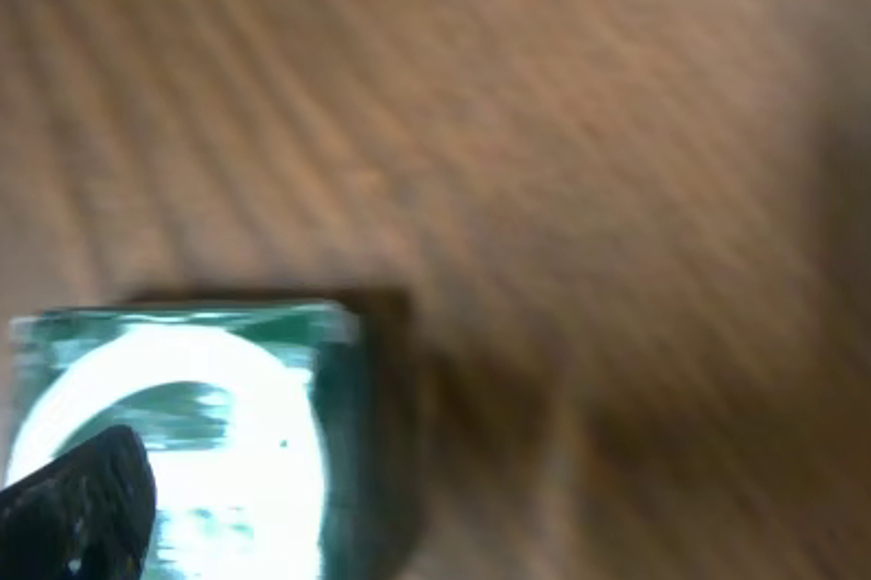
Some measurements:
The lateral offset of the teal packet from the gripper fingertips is 4.9 cm left.
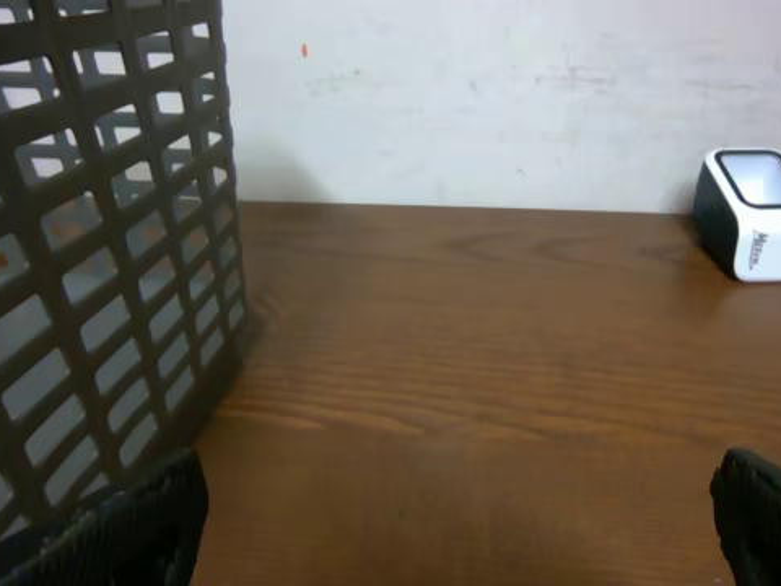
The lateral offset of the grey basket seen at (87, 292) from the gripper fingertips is 14.8 cm left.
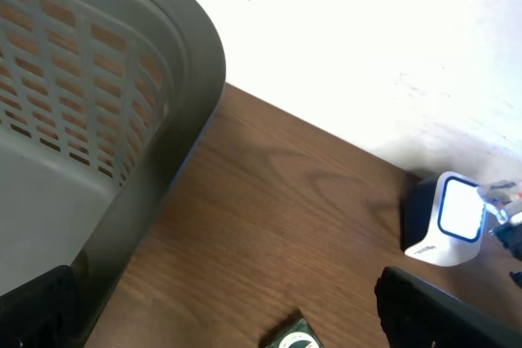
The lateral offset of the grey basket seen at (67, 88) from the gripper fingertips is 12.8 cm left.
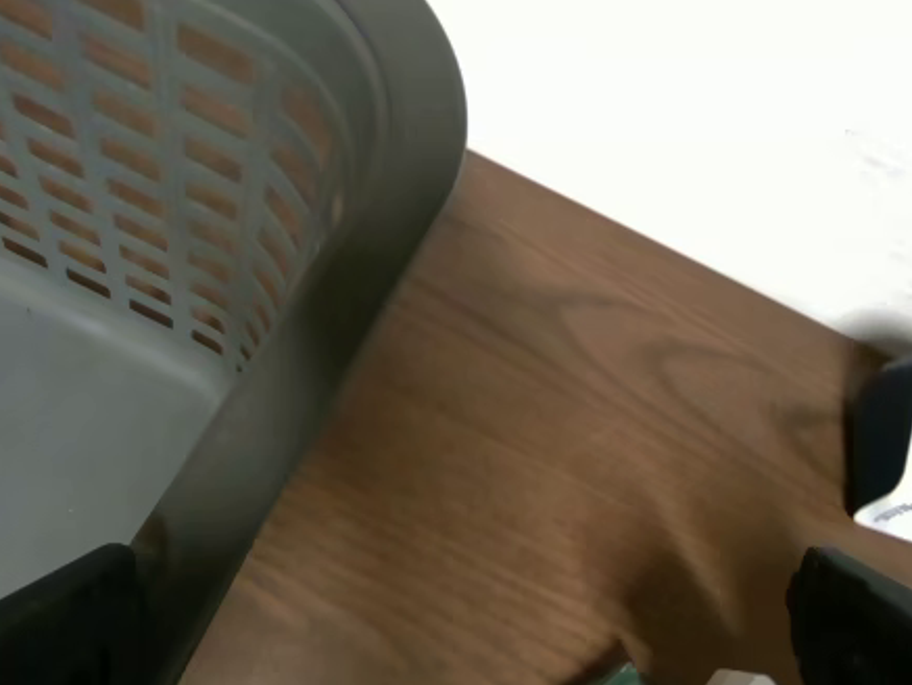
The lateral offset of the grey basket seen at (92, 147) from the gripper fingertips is 13.8 cm left.
